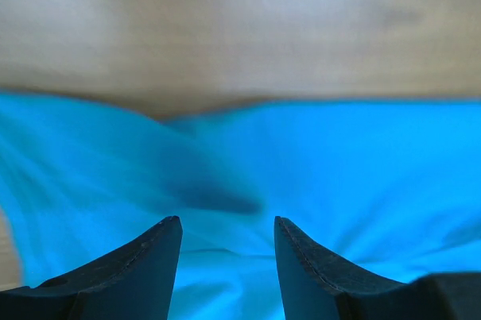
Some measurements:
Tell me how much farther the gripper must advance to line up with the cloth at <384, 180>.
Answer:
Approx. 5.1 centimeters
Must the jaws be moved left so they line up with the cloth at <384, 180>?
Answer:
Nope
